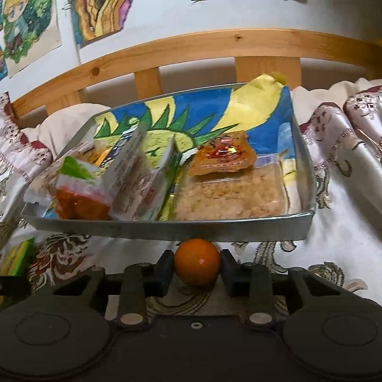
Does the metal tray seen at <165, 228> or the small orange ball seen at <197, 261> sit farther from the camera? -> The metal tray.
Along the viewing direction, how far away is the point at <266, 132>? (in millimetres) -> 255 millimetres.
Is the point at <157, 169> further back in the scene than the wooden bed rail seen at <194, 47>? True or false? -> False.
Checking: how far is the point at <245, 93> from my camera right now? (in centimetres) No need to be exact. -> 31 centimetres.
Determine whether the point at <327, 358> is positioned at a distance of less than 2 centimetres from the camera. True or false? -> False.
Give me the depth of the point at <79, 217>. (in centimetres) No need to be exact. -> 20 centimetres.
